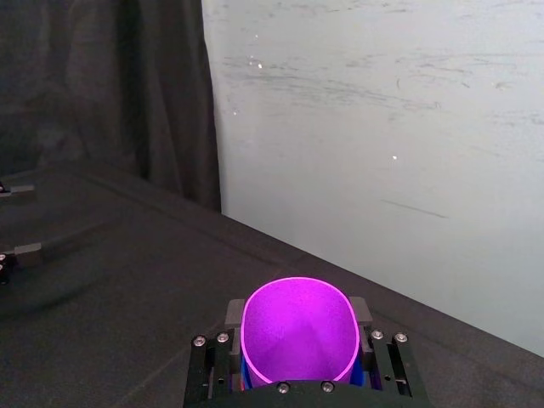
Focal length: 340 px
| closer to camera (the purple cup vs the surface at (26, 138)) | the purple cup |
